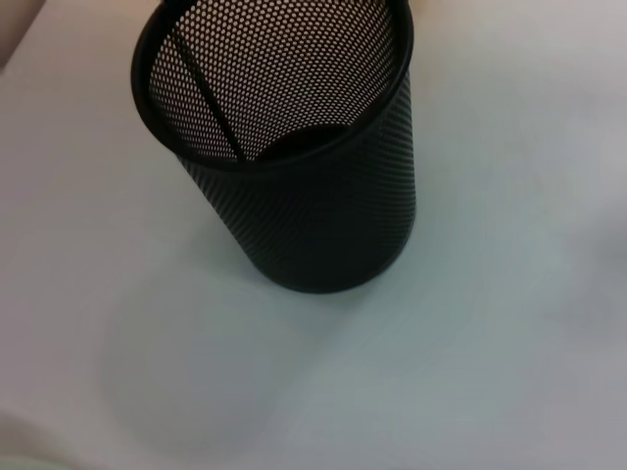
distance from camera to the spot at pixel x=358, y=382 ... 23 cm.
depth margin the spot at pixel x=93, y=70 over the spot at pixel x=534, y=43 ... 5 cm.
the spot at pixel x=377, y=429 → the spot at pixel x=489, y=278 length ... 7 cm.
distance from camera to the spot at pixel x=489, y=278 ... 24 cm.
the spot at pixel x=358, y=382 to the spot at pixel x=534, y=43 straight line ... 18 cm.
